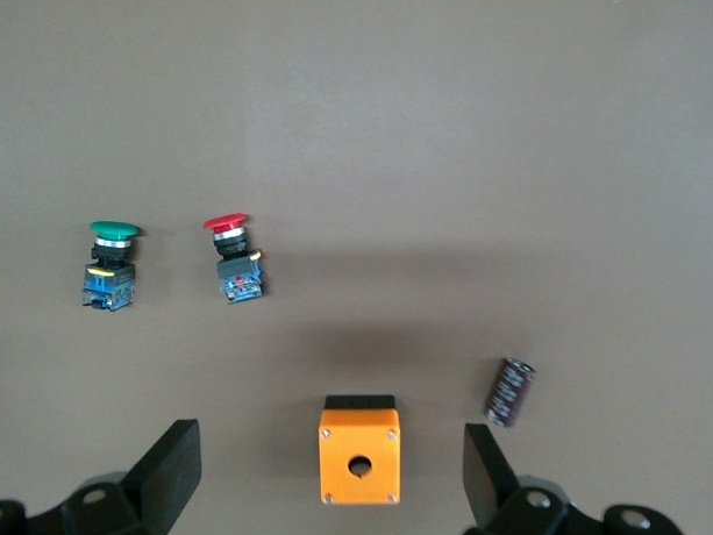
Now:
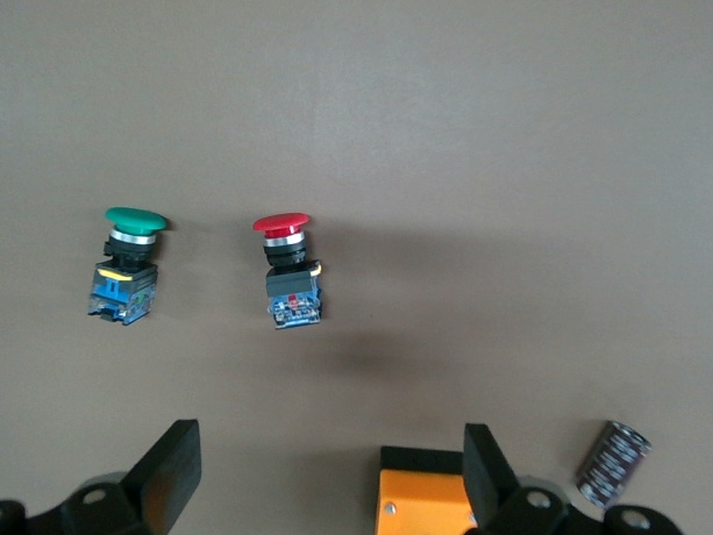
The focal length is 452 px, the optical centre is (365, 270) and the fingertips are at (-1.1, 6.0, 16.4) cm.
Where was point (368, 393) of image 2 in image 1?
[309, 351]
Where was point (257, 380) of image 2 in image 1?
[219, 348]
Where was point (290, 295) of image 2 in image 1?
[236, 276]
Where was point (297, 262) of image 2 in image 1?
[239, 250]
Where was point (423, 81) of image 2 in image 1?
[324, 105]
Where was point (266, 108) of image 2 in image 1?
[207, 136]
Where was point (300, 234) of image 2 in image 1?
[240, 229]
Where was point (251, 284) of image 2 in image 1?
[208, 271]
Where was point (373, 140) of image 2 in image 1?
[291, 152]
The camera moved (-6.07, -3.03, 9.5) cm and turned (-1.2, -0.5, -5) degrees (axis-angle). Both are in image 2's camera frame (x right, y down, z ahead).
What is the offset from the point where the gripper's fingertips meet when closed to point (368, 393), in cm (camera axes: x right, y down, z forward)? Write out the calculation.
Match in image 1: (309, 351)
Lens distortion: small
With the camera's turn undone = (309, 351) rotated by (1.2, 0.5, 5) degrees = (307, 336)
Parallax in x = 307 - 368 = -61 px
Pixels from centre = 307 - 365 = -58 px
Depth = (focal length * move right - pixels from centre * move ahead) / parallax = (452 * (-6.07) - (-58) * 9.5) / (-61) = (-2743.64 - (-551)) / (-61) = -2192.64 / (-61) = 35.9 cm
Right of the camera = (x - centre x) * depth / focal length = (368 - 365) * 35.9 / 452 = 0.2 cm
Down from the camera = (y - centre y) * depth / focal length = (393 - 270) * 35.9 / 452 = 9.8 cm
From the fingertips = (right, down, depth) - fingertips = (0.2, 9.8, 35.9) - (-1.1, 6.0, 16.4) = (1.3, 3.8, 19.5) cm
Would the fingertips close on that exact spot? no
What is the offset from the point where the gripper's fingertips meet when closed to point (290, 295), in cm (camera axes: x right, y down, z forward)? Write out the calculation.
Match in image 1: (236, 276)
Lens distortion: small
With the camera's turn undone = (236, 276) rotated by (1.2, 0.5, 5) degrees = (241, 255)
Parallax in x = 241 - 290 = -49 px
Pixels from centre = 241 - 365 = -124 px
Depth = (focal length * move right - pixels from centre * move ahead) / parallax = (452 * (-6.07) - (-124) * 9.5) / (-49) = (-2743.64 - (-1178)) / (-49) = -1565.64 / (-49) = 32.0 cm
Right of the camera = (x - centre x) * depth / focal length = (290 - 365) * 32.0 / 452 = -5.3 cm
Down from the camera = (y - centre y) * depth / focal length = (295 - 270) * 32.0 / 452 = 1.8 cm
From the fingertips = (right, down, depth) - fingertips = (-5.3, 1.8, 32.0) - (-1.1, 6.0, 16.4) = (-4.2, -4.2, 15.6) cm
Would the fingertips close on that exact spot? no
